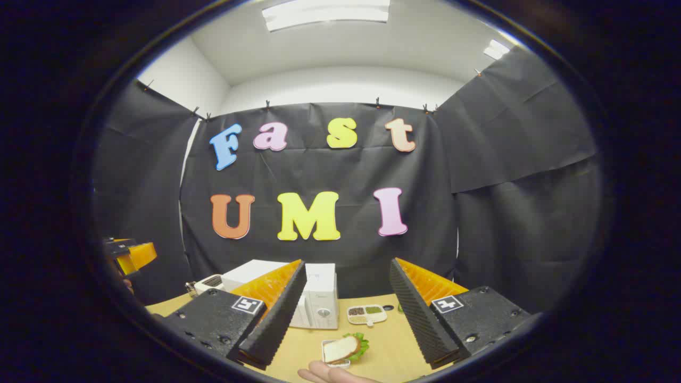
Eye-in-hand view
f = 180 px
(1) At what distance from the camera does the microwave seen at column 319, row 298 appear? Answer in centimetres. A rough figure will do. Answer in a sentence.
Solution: The microwave seen at column 319, row 298 sits about 45 centimetres away.
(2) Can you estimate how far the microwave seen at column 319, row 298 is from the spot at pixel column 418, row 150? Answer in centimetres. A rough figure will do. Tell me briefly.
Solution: Close to 108 centimetres.
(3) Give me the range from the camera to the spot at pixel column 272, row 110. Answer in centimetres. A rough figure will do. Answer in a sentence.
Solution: I'd estimate 103 centimetres.
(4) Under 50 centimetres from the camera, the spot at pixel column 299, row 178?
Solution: Nope.
